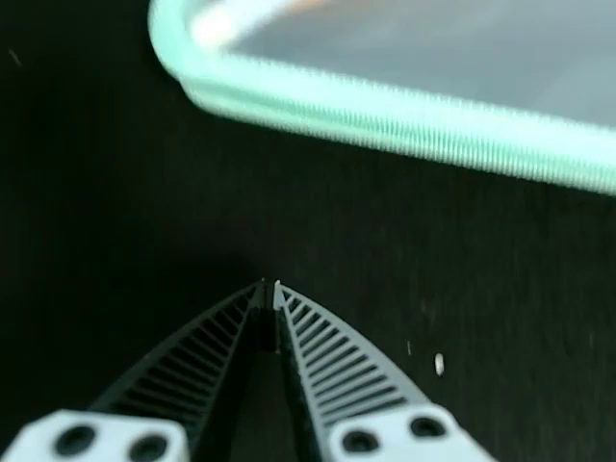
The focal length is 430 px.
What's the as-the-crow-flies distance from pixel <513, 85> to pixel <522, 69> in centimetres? Pixel <513, 85> and pixel <522, 69> are 0.6 cm apart.
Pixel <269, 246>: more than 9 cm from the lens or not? Yes
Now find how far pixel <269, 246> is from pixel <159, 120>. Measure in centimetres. Taking depth into account, pixel <159, 120> and pixel <269, 246> are 6.5 cm apart.
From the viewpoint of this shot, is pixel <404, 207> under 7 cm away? No
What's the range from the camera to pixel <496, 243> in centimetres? From the lens, pixel <496, 243> is about 14.4 cm away.
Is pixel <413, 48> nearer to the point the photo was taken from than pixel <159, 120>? Yes
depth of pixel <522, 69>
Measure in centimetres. Seen from the camera, pixel <522, 69> lies at a depth of 13.5 cm.
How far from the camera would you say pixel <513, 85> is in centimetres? In camera coordinates, pixel <513, 85> has a depth of 13.5 cm.
